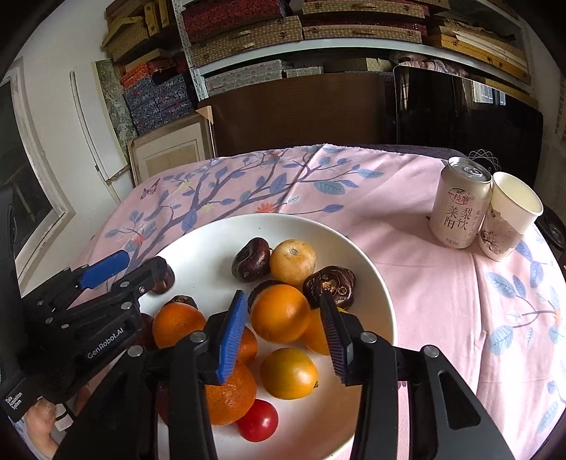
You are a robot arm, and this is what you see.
The depth of the point at (x=420, y=170) is 30.7cm.
The point at (x=386, y=299) sits 14.4cm from the camera.
The distance between the camera and the point at (x=310, y=254) comes out to 18.8cm.
Looking at the point at (x=390, y=361) and the point at (x=161, y=101), what sits nearer the lens is the point at (x=390, y=361).
